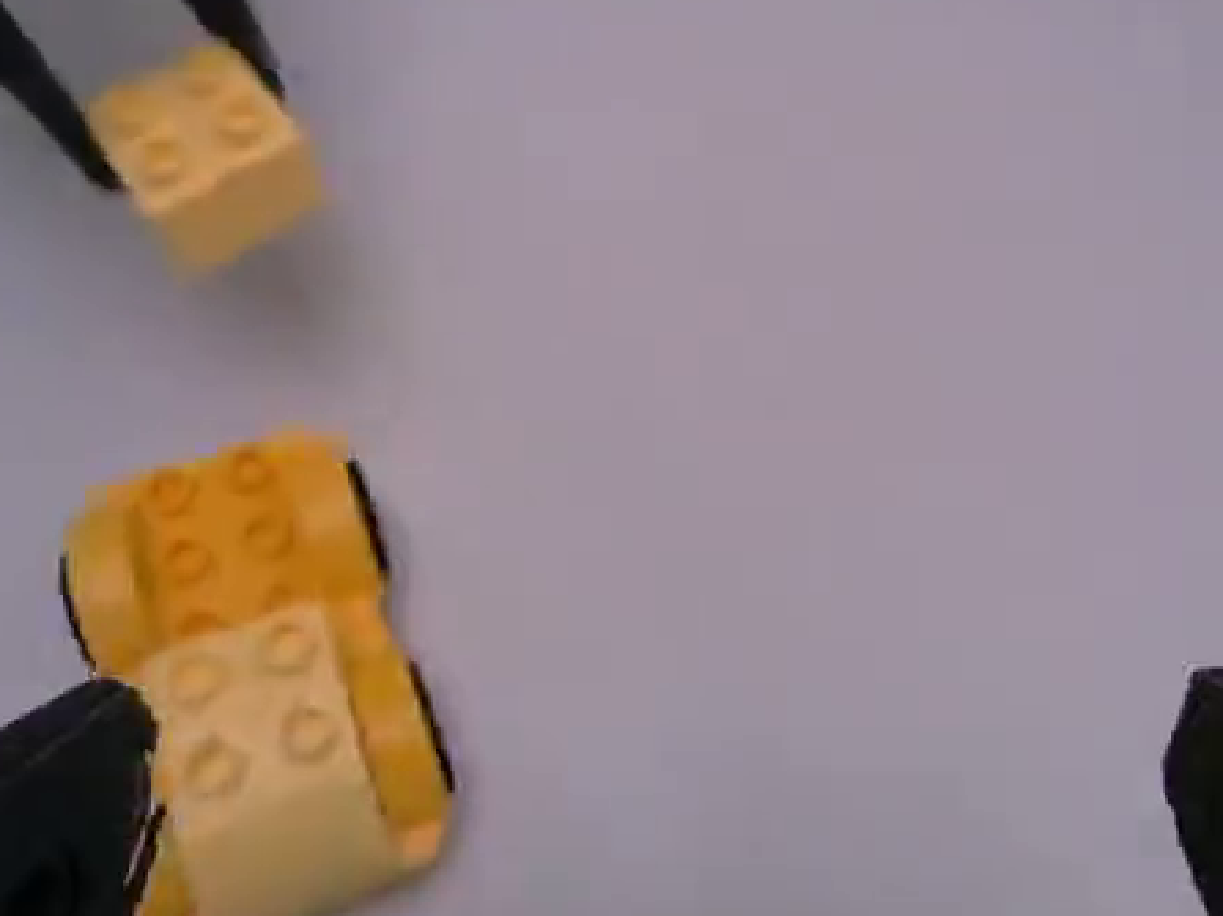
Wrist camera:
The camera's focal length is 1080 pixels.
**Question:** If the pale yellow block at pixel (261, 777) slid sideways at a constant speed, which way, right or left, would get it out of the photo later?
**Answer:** Right

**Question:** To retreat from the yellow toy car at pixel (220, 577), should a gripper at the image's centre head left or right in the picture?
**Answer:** Right

